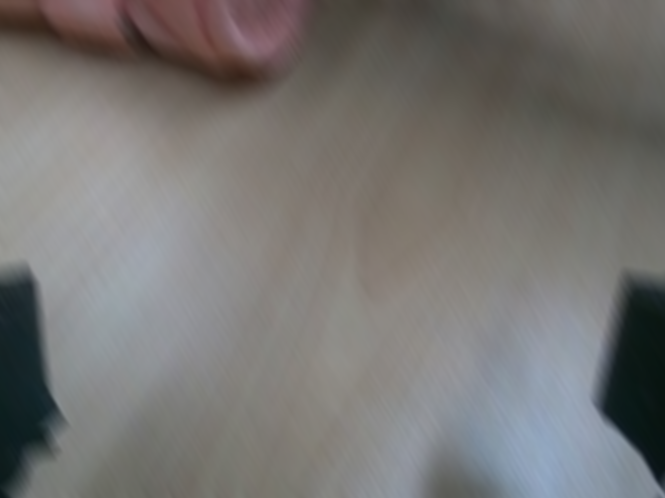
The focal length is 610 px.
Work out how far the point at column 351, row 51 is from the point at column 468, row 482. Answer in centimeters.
12.9 cm

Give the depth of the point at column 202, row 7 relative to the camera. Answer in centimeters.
14.6 cm

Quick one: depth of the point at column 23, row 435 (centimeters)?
7.9 cm

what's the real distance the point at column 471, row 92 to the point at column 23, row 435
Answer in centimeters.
15.0 cm

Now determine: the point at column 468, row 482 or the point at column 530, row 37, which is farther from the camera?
the point at column 530, row 37

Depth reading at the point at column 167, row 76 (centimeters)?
17.0 cm

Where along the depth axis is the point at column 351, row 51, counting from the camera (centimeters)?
18.8 cm

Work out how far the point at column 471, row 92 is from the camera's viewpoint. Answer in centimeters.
18.3 cm

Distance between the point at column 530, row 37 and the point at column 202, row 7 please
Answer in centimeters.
11.1 cm

